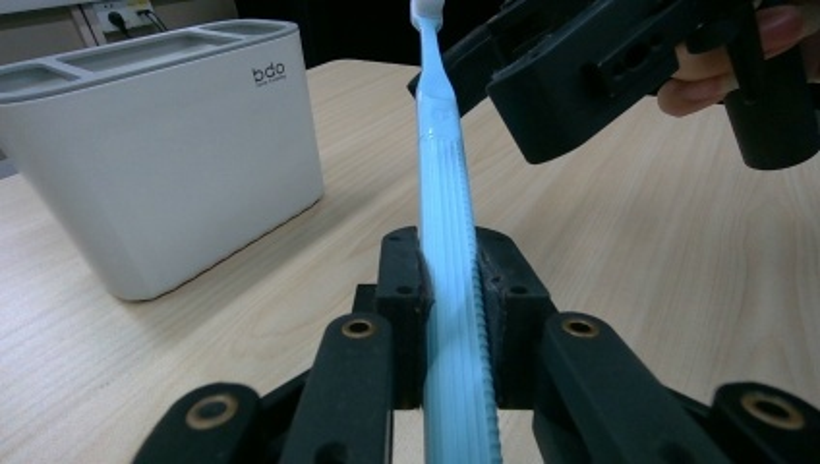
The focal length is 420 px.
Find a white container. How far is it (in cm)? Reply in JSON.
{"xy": [157, 136], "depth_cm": 19.1}
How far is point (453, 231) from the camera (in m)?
0.09
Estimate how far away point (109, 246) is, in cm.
19.6
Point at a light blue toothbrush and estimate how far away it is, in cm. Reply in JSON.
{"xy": [459, 397], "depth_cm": 7.0}
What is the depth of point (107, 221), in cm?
18.9
